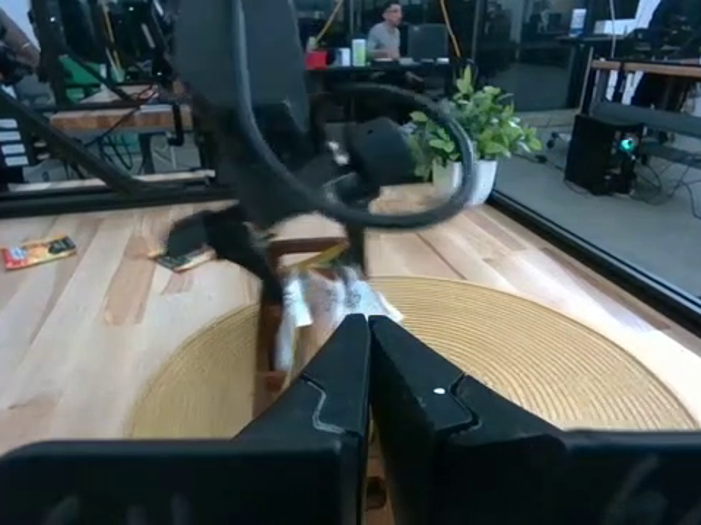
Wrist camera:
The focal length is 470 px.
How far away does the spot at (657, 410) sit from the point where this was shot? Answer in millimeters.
Around 308 millimeters.

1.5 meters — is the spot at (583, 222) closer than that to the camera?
Nope.

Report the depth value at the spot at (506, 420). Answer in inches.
Around 2.4 inches.

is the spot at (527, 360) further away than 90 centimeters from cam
Nope.

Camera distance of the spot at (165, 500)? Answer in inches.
Around 1.3 inches.

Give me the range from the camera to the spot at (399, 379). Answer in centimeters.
Around 7.8 centimeters.

